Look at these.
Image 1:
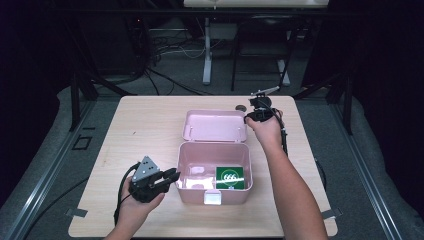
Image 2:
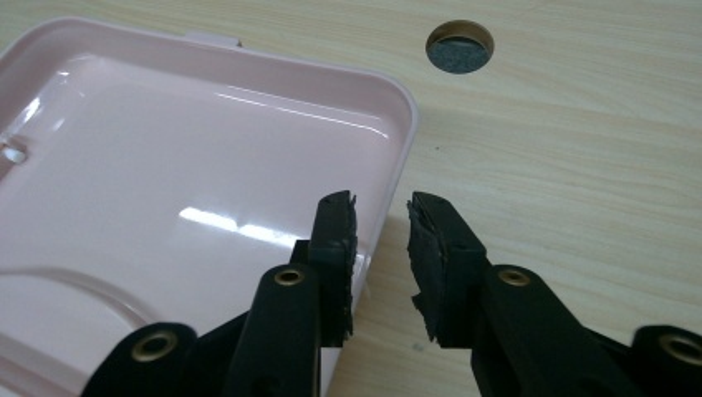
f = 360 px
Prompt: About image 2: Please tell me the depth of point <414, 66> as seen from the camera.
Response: 26.9 cm

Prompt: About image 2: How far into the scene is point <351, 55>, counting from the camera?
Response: 28.2 cm

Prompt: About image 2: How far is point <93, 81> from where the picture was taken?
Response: 21.5 cm

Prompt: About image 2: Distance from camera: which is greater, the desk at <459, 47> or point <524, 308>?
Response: the desk at <459, 47>

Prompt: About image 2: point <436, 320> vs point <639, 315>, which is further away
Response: point <639, 315>

